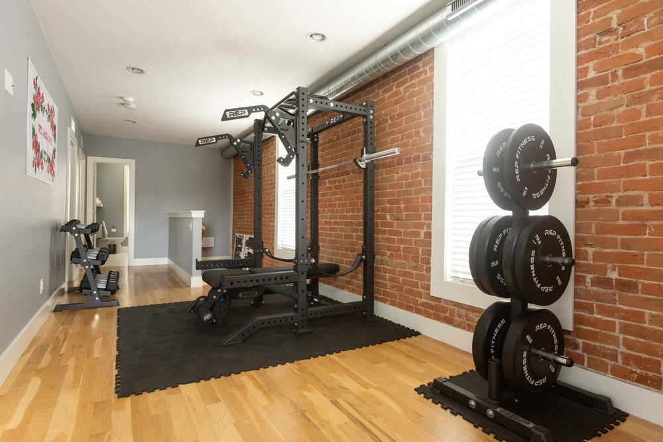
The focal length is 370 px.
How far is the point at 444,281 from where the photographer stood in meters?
3.04

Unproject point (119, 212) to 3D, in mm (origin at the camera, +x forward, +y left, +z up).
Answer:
(11281, 6510, 264)

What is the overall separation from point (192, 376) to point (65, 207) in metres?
3.72

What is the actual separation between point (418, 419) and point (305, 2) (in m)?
2.94

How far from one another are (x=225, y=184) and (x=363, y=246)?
617 centimetres

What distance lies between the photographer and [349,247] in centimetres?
433

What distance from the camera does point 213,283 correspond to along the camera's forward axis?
3.28m

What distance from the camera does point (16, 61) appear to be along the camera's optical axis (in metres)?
2.53

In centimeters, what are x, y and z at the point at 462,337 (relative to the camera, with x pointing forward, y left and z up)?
(288, -102, -91)

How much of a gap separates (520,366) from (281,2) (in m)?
2.94

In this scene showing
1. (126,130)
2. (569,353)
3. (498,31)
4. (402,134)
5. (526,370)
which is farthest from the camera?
(126,130)

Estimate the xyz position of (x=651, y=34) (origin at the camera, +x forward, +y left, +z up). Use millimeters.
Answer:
(1869, -1624, 946)

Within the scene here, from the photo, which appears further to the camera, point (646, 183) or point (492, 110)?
point (492, 110)

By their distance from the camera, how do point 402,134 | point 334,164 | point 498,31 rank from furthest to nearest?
1. point 334,164
2. point 402,134
3. point 498,31

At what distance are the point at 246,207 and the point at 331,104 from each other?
5.21 meters

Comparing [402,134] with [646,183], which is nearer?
[646,183]

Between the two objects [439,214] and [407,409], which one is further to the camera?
[439,214]

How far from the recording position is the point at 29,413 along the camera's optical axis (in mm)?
1856

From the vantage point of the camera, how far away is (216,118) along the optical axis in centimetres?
621

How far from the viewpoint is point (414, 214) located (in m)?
3.40

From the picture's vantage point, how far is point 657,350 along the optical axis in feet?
5.98

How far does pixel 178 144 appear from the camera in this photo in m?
8.44

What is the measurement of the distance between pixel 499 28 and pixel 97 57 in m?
3.89
